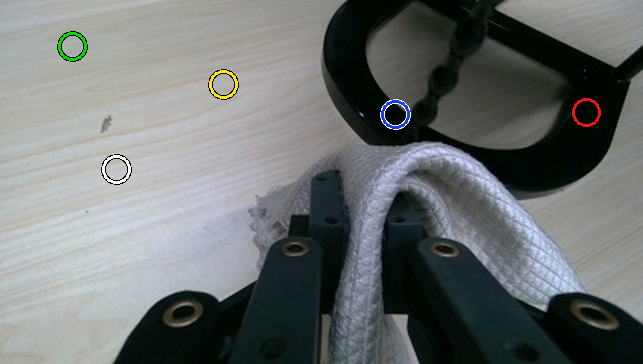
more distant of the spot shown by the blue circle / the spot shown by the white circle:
spot shown by the blue circle
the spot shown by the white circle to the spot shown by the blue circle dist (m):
0.21
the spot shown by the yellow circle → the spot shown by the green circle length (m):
0.13
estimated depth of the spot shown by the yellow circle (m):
0.27
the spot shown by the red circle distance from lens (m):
0.29
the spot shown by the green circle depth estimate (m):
0.28
